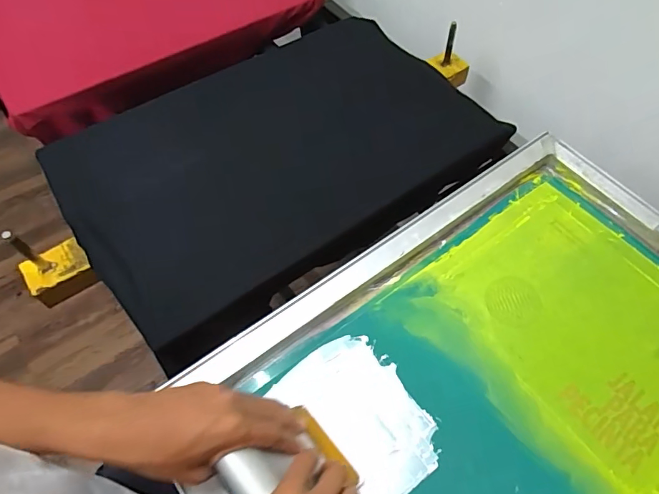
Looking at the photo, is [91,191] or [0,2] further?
[0,2]

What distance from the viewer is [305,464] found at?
35.7cm

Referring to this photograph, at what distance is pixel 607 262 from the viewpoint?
564 millimetres

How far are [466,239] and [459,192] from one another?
0.222 ft

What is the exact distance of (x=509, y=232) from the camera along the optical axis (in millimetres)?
593

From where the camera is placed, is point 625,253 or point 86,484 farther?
point 625,253

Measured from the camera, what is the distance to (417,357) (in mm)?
502

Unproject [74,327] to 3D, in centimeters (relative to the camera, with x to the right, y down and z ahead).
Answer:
(-81.1, 26.1, 149.5)

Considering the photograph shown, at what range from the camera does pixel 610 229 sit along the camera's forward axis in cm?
59.5

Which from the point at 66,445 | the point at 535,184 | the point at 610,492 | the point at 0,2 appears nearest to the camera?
the point at 66,445

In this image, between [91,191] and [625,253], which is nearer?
[625,253]

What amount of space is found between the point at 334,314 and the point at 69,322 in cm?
129.5

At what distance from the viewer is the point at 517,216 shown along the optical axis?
23.87 inches

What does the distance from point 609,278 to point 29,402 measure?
24.79 inches

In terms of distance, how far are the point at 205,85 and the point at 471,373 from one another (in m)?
0.633

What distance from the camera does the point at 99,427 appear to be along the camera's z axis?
1.110 feet

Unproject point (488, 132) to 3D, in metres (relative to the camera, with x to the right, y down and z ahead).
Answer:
(0.256, -0.183, 0.693)

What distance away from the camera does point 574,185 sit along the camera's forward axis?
0.630 m

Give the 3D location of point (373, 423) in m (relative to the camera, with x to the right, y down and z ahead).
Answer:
(0.048, 0.192, 0.467)

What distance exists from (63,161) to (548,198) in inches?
28.39

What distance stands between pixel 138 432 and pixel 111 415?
0.024 m

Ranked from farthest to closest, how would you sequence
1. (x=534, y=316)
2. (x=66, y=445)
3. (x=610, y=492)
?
(x=534, y=316) → (x=610, y=492) → (x=66, y=445)

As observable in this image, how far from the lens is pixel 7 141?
1.948 metres
